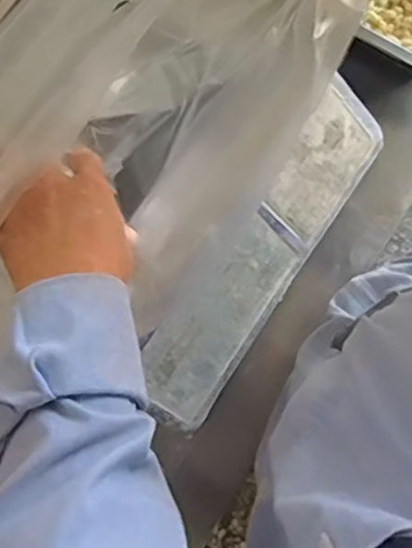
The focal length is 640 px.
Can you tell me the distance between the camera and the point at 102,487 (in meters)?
0.298

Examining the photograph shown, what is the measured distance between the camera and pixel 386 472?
0.274 meters

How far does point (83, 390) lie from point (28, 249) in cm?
9.6

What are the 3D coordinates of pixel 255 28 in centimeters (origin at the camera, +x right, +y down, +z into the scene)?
(3.0, -14.9, 37.5)

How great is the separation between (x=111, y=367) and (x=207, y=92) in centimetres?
18.2

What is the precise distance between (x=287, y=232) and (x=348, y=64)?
0.259m

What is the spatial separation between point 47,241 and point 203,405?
0.250 metres

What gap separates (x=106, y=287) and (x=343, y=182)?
31.3 cm

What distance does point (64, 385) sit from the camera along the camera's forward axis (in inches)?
12.24

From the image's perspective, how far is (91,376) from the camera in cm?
31.9

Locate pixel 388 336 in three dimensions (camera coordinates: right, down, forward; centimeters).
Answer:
(9.5, 3.1, 34.9)

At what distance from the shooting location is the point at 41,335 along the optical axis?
0.319 metres

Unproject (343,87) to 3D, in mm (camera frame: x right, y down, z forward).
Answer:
(125, -170, 571)

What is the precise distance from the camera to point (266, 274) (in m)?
0.563

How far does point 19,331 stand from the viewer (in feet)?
1.064

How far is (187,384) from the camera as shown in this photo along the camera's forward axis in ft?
1.790

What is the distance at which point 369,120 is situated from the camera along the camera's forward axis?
59.4cm

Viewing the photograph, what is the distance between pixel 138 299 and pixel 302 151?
0.192 meters
